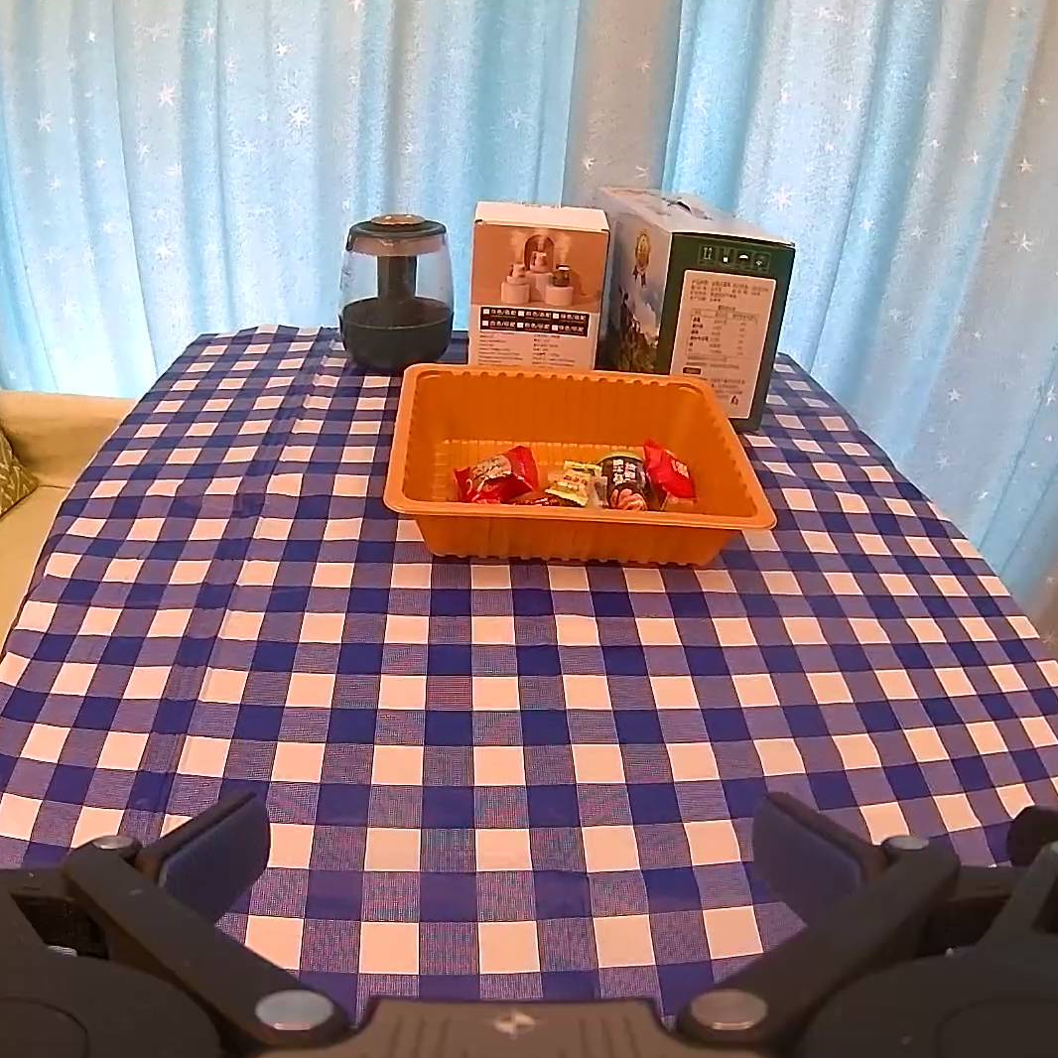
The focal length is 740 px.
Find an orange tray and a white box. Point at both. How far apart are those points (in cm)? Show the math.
Orange tray: at (458, 413), depth ≈ 64.3 cm
White box: at (540, 261), depth ≈ 67.4 cm
Difference in the image plane ≈ 18.7 cm
Depth difference = 67.4 − 64.3 = 3.1 cm
Distance = √(difference in the image plane² + depth difference²) = √(18.7² + 3.1²) = 19.0 cm
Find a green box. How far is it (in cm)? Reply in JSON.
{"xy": [700, 283], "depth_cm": 61.4}
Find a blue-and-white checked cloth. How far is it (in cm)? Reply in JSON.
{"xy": [512, 771], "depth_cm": 40.8}
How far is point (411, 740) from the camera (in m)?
0.419
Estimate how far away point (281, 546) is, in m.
0.541
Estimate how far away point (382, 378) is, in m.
0.765
